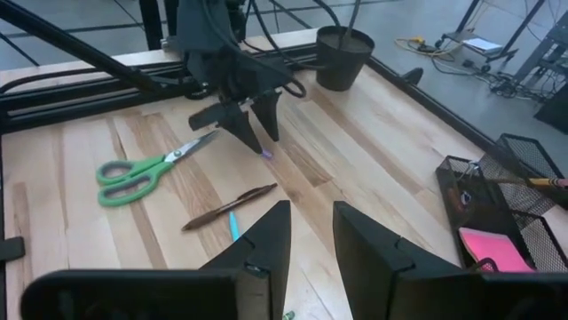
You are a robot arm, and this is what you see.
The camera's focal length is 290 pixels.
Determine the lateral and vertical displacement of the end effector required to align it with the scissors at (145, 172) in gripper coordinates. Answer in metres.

Left: 0.206 m and down: 0.098 m

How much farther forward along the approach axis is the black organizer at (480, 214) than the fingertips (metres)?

Approx. 0.264 m

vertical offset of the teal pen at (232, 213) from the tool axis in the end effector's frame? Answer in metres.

Down: 0.141 m

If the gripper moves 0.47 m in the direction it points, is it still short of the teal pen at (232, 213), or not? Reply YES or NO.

NO

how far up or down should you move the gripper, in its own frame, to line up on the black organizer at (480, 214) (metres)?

Down: 0.161 m

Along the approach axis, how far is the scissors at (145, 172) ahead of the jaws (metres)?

Approx. 0.273 m

